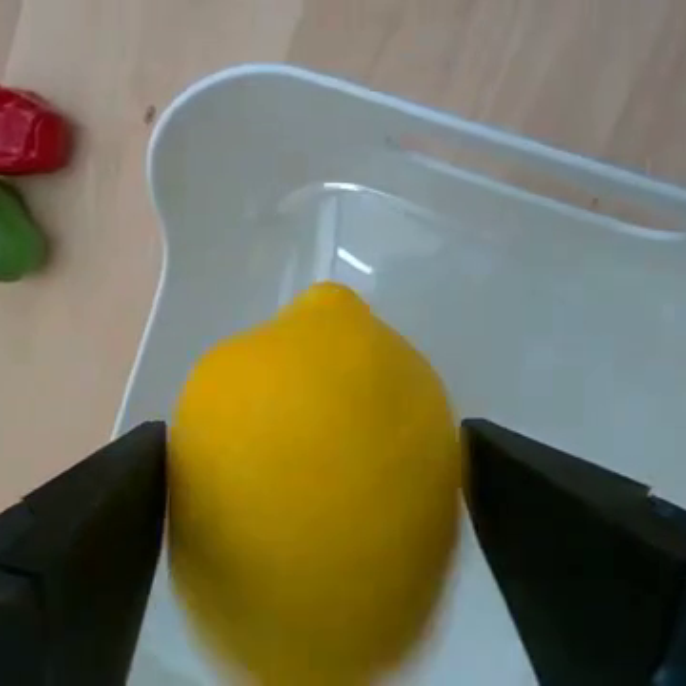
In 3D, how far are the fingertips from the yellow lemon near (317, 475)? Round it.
1 in
